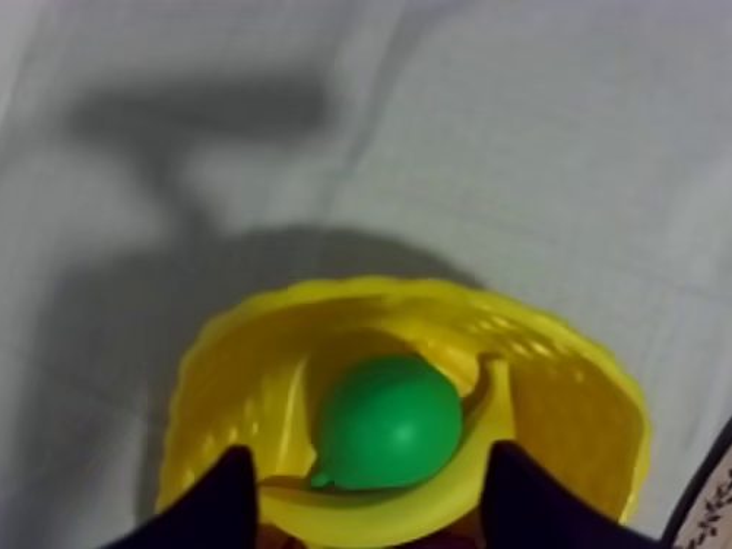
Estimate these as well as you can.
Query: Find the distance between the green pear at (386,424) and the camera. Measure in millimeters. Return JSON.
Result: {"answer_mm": 249}
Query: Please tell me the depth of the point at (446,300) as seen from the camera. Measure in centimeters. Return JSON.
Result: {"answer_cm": 21.4}
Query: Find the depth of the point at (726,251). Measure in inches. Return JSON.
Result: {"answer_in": 12.8}
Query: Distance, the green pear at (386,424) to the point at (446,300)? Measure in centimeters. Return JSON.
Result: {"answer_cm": 7.0}
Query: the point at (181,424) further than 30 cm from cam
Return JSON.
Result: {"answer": false}
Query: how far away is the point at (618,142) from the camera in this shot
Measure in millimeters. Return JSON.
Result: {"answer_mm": 326}
